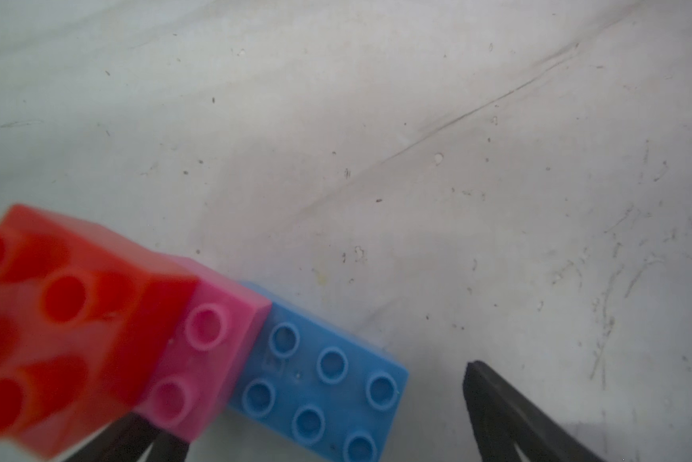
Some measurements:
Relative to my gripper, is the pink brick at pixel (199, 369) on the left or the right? Pretty sure it's left.
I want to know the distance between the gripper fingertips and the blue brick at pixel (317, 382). It's 0.8 inches.
